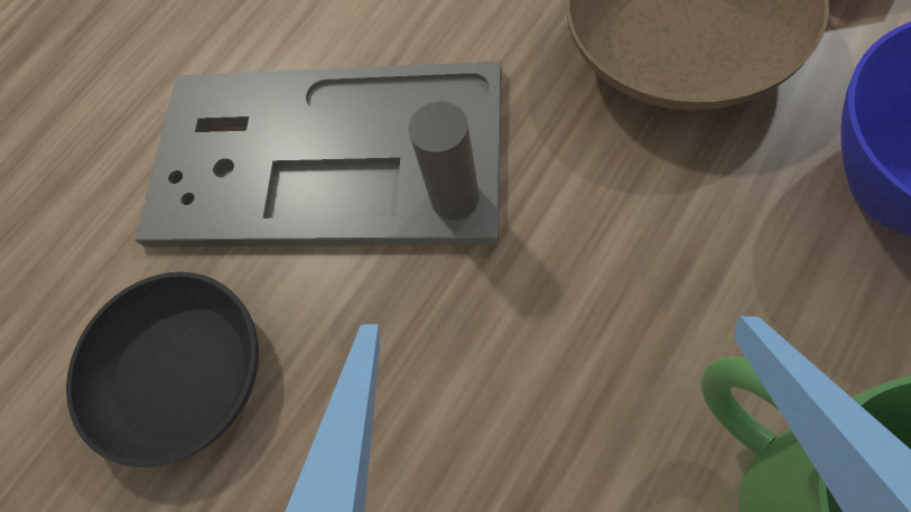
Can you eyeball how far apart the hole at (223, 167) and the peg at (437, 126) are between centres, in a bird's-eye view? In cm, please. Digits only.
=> 12.1
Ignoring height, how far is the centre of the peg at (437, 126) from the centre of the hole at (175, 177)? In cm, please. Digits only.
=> 14.5
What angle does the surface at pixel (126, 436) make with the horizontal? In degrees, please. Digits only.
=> 41
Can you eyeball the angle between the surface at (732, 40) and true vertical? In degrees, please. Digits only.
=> 90
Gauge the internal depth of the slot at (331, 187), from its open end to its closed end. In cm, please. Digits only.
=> 0.6
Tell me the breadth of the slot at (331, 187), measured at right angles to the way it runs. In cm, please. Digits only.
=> 3.2
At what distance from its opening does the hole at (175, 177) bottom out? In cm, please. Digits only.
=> 0.7
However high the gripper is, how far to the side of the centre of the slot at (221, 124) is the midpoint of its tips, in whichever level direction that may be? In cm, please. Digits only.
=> 22.2
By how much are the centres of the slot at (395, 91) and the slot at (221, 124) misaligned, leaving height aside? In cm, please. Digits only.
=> 9.3
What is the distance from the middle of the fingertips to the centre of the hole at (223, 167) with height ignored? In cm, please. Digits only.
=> 20.1
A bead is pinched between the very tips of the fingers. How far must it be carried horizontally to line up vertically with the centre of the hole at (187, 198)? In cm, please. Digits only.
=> 20.4
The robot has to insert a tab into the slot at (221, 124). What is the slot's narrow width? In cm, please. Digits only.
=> 0.9
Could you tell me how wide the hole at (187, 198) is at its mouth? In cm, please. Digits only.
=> 0.7
